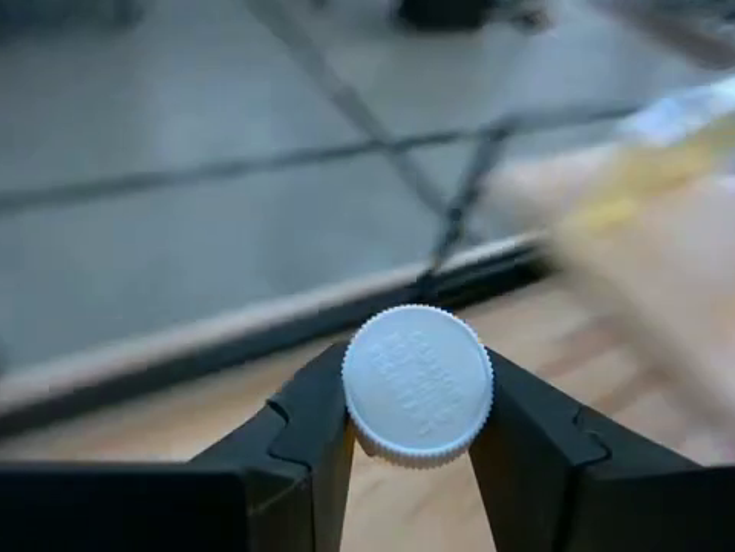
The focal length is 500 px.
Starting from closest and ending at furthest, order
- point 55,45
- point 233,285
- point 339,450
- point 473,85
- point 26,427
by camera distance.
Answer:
point 339,450 → point 26,427 → point 233,285 → point 55,45 → point 473,85

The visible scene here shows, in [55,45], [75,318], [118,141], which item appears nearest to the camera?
[75,318]

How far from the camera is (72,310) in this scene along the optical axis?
1.280 metres

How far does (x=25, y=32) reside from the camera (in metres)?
2.119

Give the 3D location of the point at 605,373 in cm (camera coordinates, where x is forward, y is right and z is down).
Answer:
(38.8, 18.8, 7.7)

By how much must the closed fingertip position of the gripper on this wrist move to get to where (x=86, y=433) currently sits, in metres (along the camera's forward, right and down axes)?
(0.165, -0.167, 0.068)

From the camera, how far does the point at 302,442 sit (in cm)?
6.3

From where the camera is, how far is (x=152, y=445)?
276mm

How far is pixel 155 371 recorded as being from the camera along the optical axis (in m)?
0.298

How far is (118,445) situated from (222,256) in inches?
49.91

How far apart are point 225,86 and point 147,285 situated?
112.3 cm

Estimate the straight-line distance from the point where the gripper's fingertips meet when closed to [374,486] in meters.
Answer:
0.202

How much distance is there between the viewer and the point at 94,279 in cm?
135.7

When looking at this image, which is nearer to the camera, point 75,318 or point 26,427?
point 26,427

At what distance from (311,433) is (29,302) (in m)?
1.487

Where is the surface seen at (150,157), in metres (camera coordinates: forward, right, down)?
(1.739, -0.760, -0.416)

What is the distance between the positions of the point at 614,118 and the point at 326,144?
1627mm

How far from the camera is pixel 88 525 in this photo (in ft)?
0.115

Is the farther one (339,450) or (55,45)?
(55,45)

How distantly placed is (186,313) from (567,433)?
1376mm

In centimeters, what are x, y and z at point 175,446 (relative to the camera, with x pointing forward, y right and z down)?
(27.7, -10.8, 9.6)

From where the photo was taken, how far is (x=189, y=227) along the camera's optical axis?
1.548m

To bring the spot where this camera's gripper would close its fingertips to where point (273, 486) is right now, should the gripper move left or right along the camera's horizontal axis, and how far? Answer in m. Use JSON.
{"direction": "left", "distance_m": 0.019}

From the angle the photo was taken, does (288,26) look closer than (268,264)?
No

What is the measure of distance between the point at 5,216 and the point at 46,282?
0.998 ft

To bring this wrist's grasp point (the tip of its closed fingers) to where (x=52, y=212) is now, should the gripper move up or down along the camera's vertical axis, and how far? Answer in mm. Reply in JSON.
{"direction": "up", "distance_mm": 212}

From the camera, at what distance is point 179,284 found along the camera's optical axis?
139.7 centimetres
